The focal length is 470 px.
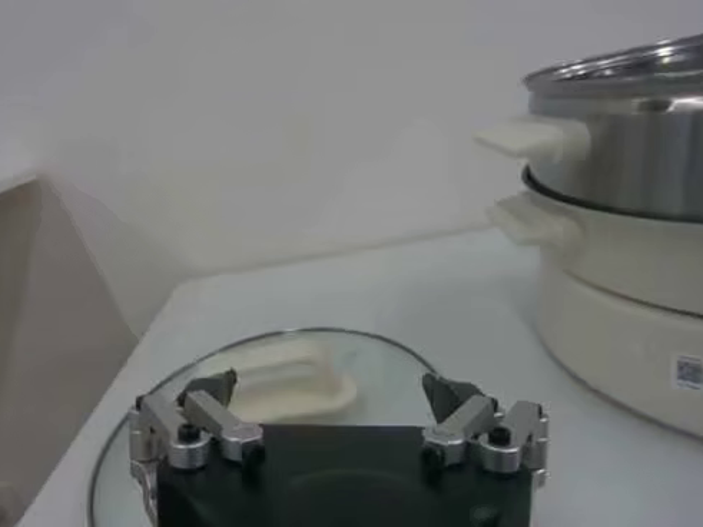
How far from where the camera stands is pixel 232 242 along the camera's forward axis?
70.9 centimetres

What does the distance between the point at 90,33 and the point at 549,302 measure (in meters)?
0.642

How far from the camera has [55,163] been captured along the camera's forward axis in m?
0.656

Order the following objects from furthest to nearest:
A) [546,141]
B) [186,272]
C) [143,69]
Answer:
1. [186,272]
2. [143,69]
3. [546,141]

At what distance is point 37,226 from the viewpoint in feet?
2.260

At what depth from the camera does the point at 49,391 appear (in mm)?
801

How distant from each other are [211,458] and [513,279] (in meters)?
0.468

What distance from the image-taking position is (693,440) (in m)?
0.318

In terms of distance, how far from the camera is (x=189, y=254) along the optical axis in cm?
71.3

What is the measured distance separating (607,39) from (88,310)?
0.857 m

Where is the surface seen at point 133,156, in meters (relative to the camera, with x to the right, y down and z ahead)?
(-0.316, -0.154, 0.657)

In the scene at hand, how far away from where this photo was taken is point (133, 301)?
74.1cm

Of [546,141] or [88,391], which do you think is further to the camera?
[88,391]

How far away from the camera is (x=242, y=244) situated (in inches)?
27.97

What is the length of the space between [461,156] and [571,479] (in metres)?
0.470

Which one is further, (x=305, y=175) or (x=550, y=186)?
(x=305, y=175)

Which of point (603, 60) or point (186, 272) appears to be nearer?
point (603, 60)

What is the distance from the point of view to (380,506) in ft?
0.410

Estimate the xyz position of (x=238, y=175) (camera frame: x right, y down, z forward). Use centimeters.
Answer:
(-16.5, -12.7, 67.3)

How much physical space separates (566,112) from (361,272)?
37.1 cm

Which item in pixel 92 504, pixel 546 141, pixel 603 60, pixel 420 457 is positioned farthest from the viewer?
pixel 603 60

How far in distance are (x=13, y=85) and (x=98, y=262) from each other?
0.903 feet

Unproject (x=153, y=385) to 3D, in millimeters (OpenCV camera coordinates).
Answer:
(-203, 126, 467)
